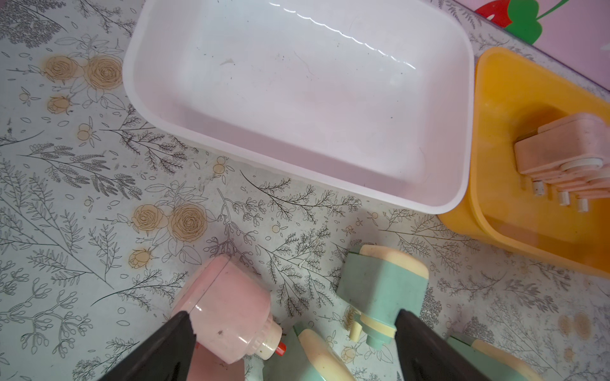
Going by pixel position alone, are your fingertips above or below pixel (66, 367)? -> above
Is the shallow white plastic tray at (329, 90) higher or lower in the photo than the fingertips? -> higher
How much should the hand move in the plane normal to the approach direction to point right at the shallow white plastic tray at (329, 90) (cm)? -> right by 4.5 cm; up by 7.8 cm
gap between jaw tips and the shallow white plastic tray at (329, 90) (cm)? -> around 27.8 cm
